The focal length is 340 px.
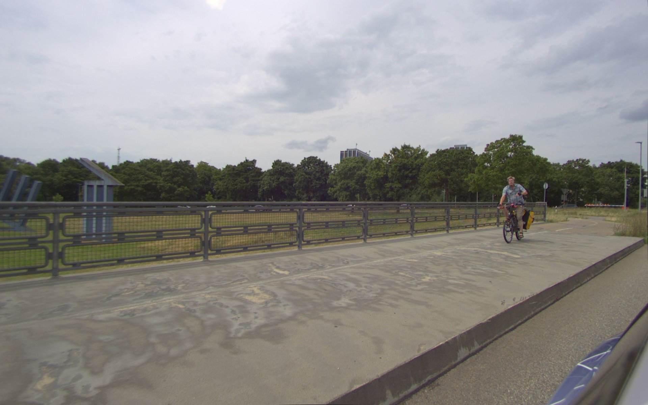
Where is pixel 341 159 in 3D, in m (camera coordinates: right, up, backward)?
(4.96, 8.67, -77.70)

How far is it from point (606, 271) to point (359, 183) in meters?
63.4

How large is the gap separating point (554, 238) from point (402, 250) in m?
6.36

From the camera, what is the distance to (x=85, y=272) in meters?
35.9

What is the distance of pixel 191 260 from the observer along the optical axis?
4030cm

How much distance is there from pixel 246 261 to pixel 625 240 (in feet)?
92.5

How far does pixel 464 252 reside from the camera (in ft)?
25.7

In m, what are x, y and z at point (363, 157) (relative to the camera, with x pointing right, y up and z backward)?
(9.73, 8.74, -74.14)

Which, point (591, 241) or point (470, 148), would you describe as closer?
point (591, 241)

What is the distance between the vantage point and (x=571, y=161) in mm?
78027

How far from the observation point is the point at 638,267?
24.6ft

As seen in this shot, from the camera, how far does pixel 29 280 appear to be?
3221cm

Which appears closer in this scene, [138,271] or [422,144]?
[138,271]

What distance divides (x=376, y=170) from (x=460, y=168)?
17.0m

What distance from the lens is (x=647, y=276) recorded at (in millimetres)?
6565

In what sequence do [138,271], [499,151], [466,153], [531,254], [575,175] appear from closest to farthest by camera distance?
[531,254], [138,271], [499,151], [466,153], [575,175]

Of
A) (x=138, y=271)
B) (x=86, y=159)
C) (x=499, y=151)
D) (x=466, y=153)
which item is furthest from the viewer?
(x=86, y=159)

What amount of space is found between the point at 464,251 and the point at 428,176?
162ft

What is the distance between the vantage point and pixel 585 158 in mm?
74463

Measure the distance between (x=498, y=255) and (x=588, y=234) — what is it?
7.49m

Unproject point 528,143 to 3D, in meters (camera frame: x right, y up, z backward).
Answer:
(27.92, 7.03, -44.73)

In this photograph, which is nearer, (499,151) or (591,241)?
(591,241)

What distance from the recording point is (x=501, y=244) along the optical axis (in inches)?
359
